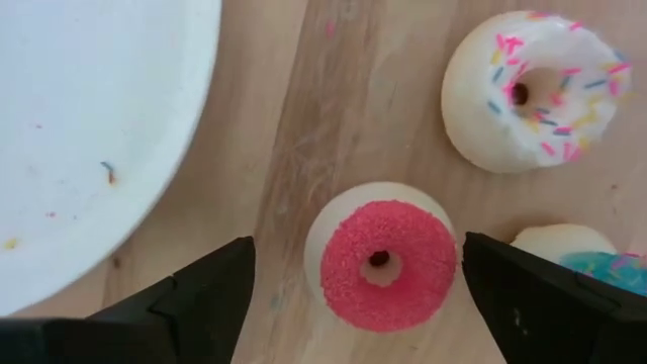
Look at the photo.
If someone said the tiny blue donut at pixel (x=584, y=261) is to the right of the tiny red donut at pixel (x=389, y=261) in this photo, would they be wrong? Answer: no
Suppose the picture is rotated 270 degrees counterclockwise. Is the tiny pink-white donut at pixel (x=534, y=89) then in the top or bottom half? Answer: bottom
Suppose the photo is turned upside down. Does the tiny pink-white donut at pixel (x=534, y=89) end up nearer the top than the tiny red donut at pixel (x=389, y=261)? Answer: no
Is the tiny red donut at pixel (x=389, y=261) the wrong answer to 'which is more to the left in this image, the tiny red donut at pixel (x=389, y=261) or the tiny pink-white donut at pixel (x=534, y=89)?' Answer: no
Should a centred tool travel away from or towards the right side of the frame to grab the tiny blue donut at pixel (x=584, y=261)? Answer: towards
